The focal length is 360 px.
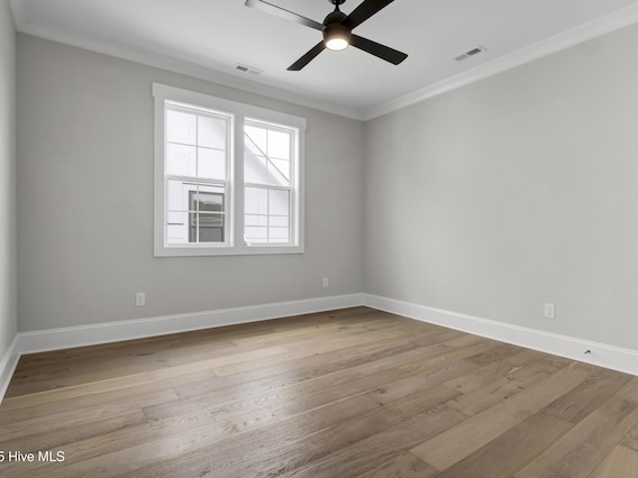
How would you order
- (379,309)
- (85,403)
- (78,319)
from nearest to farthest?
(85,403) → (78,319) → (379,309)

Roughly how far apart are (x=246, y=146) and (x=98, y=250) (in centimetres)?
199

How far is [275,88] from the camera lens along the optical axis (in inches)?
170

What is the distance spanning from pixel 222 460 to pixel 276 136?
147 inches

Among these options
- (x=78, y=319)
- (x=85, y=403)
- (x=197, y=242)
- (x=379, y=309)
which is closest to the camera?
(x=85, y=403)

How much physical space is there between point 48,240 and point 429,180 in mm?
3884

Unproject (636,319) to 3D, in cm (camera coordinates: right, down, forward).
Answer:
(240, 61, 270)

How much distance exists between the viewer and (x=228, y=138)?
13.5 feet

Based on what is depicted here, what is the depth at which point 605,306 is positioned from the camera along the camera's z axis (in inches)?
113

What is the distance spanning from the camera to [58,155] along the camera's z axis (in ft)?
10.4

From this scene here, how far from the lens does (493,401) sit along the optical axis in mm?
2246

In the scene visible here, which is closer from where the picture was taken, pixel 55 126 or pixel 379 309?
pixel 55 126

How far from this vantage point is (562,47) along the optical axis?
10.1 ft

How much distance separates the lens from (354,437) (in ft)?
6.02

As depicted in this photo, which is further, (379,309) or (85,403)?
(379,309)

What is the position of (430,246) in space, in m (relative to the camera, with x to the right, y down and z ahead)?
(1.33, 0.09, 4.28)

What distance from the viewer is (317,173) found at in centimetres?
479

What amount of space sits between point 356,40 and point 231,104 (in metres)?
1.94

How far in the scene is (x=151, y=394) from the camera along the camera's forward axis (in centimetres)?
233

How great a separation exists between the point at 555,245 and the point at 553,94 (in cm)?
133

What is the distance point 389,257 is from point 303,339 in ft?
6.05

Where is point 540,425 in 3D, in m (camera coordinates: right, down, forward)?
(1.21, 1.02, 1.96)
